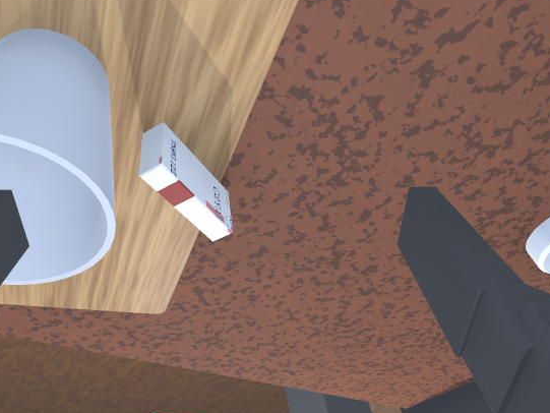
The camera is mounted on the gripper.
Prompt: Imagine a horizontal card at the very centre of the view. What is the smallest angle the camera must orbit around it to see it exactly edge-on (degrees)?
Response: 41

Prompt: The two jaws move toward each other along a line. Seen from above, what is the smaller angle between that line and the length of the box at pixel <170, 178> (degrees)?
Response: 61

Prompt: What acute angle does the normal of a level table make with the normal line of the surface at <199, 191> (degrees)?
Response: 89

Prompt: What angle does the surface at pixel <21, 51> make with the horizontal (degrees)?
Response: 82

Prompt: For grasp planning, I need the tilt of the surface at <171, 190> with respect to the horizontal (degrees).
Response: 0

